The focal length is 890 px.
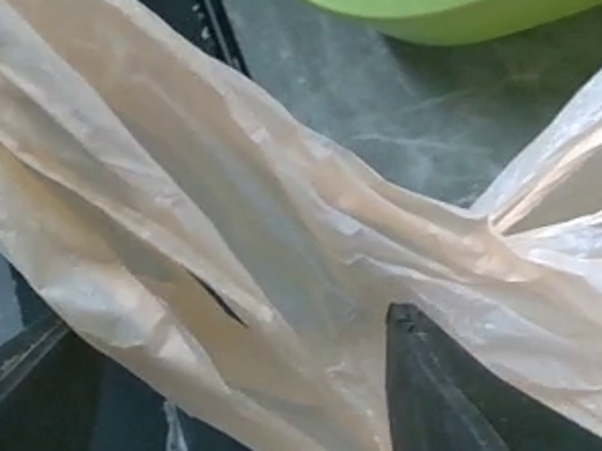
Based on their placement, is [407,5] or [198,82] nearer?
[198,82]

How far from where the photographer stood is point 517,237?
16.1 centimetres

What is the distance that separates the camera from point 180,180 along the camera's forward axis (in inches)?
5.47

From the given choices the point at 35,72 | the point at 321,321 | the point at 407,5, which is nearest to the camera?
the point at 35,72

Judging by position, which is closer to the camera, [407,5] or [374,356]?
[374,356]

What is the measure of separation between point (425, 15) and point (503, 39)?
83 mm

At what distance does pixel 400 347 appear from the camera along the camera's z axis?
13.0cm

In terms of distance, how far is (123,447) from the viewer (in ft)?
1.121

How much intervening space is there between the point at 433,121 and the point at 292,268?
0.205 meters

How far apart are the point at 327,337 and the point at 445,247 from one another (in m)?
0.025

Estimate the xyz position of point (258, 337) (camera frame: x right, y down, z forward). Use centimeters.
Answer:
(-0.7, 1.8, 14.6)

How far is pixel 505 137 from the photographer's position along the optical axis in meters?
0.328

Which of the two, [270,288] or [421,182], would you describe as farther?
[421,182]

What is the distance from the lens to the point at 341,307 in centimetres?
14.9

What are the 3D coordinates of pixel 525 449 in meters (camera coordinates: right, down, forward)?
(0.021, 0.021, 0.085)

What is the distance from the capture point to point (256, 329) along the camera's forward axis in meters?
0.145

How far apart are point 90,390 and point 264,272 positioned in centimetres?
3.4

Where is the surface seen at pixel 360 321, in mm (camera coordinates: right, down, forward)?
(10, 16, 150)

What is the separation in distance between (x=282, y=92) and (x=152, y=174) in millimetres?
232

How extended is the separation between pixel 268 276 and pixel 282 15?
0.812 ft

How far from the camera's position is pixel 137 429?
0.341 metres

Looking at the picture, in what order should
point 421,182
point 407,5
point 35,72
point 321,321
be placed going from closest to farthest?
point 35,72 → point 321,321 → point 407,5 → point 421,182

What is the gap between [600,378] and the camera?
0.500 ft
